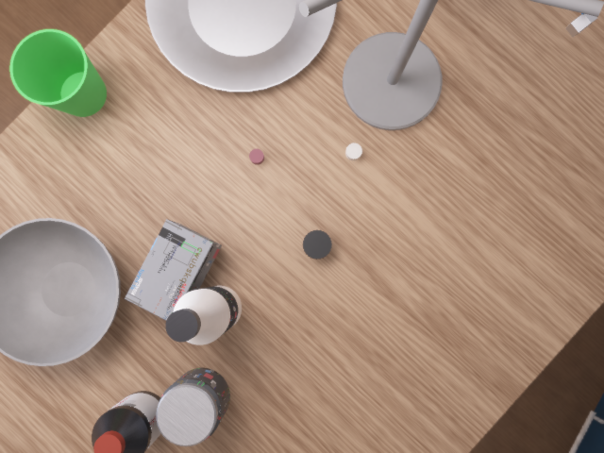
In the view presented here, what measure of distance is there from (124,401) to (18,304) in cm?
19.6

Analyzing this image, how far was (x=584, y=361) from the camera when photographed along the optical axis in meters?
1.387

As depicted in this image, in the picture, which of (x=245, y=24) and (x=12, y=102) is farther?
(x=12, y=102)

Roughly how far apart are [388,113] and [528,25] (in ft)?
0.762

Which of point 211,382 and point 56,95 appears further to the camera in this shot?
point 56,95

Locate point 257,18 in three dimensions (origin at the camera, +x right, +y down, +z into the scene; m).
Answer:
(-0.061, -0.285, 0.788)

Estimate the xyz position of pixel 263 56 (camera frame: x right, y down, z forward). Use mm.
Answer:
(-52, -232, 782)

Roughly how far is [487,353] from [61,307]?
56.6 cm

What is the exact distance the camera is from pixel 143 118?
2.570 feet

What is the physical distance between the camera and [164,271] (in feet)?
2.275

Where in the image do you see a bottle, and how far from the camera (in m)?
(204,315), 0.574 m

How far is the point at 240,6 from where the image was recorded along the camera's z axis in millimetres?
789

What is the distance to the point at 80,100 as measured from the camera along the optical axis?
0.707 m

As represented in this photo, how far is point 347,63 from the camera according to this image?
77.2cm

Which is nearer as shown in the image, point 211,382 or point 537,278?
point 211,382

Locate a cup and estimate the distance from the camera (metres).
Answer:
(57, 74), 0.762 metres

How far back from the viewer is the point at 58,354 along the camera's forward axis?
71.6 cm

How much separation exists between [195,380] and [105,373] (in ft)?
0.528

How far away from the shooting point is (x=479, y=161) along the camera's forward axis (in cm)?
77.5
